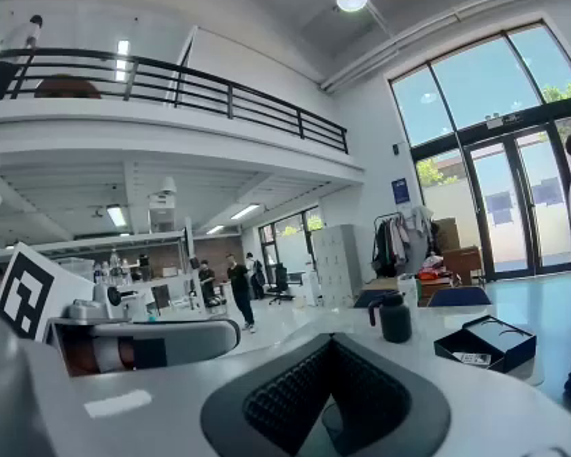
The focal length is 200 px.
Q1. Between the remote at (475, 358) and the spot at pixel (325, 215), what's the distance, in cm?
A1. Approx. 434 cm

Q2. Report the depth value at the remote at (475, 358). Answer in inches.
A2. Approx. 15 in

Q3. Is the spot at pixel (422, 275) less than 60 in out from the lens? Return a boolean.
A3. False

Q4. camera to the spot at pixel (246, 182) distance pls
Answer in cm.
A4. Approx. 370 cm

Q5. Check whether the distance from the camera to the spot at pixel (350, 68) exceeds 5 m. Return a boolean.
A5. False

